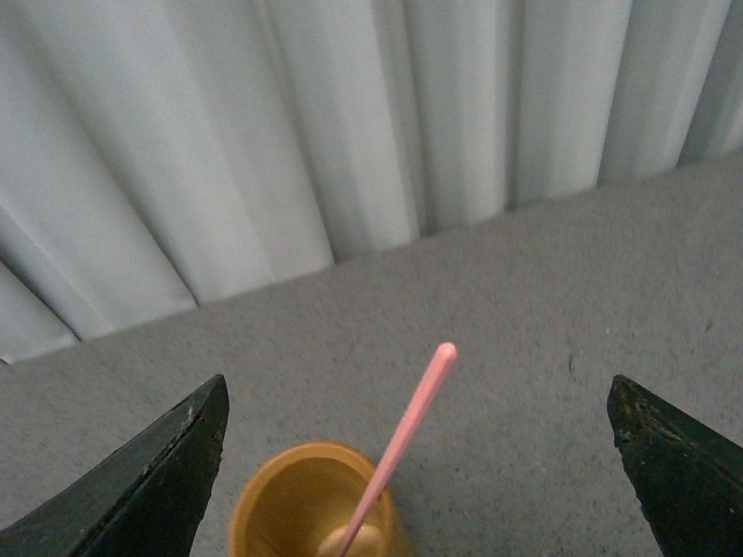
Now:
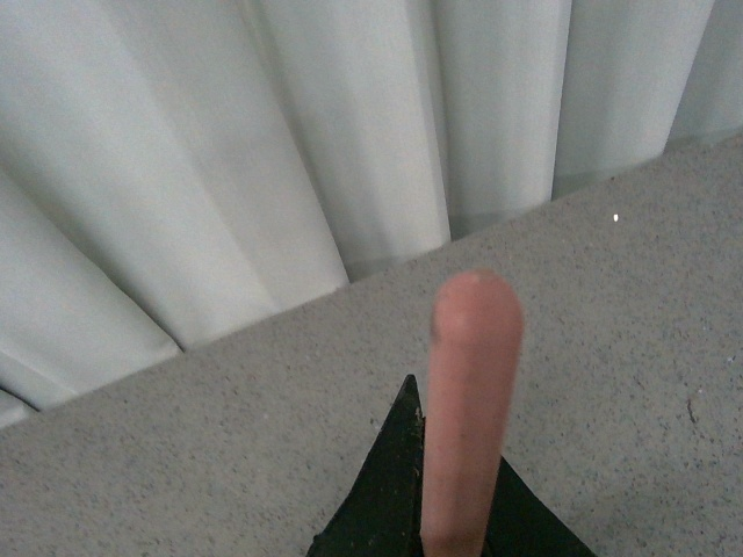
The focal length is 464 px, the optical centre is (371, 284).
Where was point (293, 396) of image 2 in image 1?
[278, 339]
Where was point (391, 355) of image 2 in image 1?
[357, 315]
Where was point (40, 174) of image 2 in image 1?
[117, 153]
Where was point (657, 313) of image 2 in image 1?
[562, 297]
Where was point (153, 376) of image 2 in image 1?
[174, 320]
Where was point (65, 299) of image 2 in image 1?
[119, 247]
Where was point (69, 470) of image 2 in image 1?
[103, 380]
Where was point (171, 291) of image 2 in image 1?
[195, 255]
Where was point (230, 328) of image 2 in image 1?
[237, 291]
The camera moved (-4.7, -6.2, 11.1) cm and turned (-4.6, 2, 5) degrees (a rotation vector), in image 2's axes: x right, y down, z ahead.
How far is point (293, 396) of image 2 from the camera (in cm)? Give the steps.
In image 1: (278, 339)
Lens distortion: small
Corrected for the turn = (278, 339) rotated by (4.6, -2, -5) degrees = (265, 310)
Shift in y = 310 - 396 = -86 px
Pixels from centre = 310 - 284 = 26 px
Depth = (focal length · move down - pixels from centre · move ahead) / shift = (464 · (-6.2) - 26 · 11.1) / (-86) = (-2876.8 - 288.6) / (-86) = -3165.4 / (-86) = 36.8 cm
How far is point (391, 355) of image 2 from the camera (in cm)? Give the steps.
In image 1: (357, 315)
Lens distortion: small
Corrected for the turn = (357, 315) rotated by (4.6, -2, -5) degrees = (342, 280)
Shift in y = 280 - 355 = -75 px
Pixels from centre = 280 - 284 = -4 px
Depth = (focal length · move down - pixels from centre · move ahead) / shift = (464 · (-6.2) - (-4) · 11.1) / (-75) = (-2876.8 - (-44.4)) / (-75) = -2832.4 / (-75) = 37.8 cm
